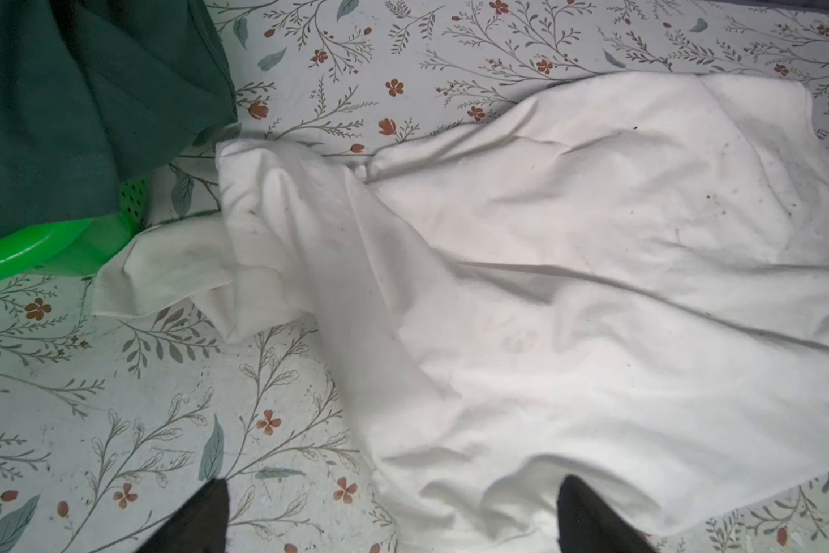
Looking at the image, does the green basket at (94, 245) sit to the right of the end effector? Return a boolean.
false
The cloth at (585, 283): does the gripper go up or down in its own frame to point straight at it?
down
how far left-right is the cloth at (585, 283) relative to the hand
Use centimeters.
right by 15.2 cm
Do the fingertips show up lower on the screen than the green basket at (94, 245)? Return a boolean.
true
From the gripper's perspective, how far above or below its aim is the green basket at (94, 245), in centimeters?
up by 0.6 cm
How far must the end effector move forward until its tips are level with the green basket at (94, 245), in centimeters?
15.0 cm
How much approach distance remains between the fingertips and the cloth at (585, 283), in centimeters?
19.8 cm
